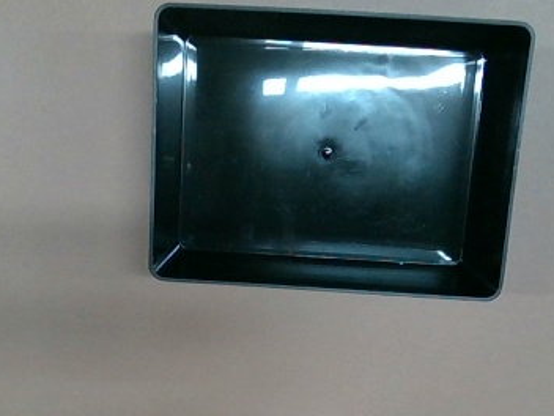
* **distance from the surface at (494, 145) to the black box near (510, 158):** 1.5 in
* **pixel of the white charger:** white charger not visible
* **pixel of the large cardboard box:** not in the image
